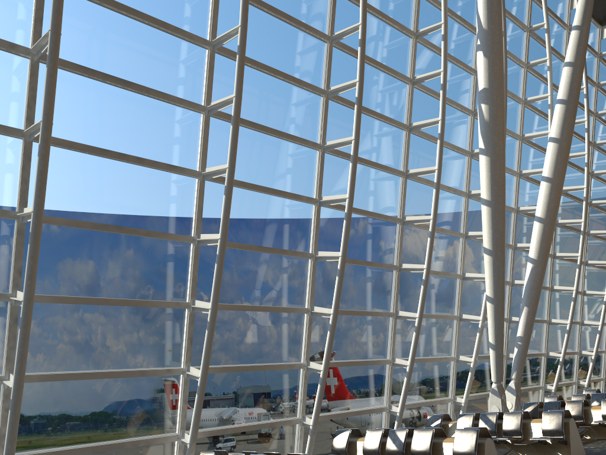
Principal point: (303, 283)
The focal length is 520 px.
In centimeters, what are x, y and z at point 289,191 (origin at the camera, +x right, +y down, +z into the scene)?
(-26, -182, 1024)

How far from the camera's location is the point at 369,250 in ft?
38.8

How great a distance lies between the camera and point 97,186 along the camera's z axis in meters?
7.84

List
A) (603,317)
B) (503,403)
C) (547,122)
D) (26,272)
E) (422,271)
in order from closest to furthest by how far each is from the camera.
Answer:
(26,272)
(422,271)
(503,403)
(547,122)
(603,317)

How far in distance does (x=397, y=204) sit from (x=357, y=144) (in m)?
2.84

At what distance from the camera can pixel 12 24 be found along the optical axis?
23.1 feet

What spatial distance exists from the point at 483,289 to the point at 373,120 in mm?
6227

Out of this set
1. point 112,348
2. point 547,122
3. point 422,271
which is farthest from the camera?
point 547,122

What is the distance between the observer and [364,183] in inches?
458

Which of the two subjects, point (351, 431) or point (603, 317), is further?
point (603, 317)

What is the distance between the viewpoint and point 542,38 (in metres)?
16.6

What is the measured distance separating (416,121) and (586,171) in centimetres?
775

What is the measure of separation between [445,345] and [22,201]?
10585mm

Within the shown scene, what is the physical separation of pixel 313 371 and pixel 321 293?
5.34ft

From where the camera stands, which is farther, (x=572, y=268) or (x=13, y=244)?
(x=572, y=268)

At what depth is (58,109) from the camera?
24.4ft

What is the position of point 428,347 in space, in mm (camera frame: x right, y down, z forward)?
(3234, 1625, 13418)

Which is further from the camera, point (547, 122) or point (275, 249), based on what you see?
point (547, 122)

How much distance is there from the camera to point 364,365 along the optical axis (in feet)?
38.5

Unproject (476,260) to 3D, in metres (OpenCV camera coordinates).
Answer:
(4.91, -0.67, 14.74)

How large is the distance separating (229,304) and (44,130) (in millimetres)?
4142

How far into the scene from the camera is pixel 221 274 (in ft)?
27.1

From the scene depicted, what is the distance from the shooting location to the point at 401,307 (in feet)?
41.5
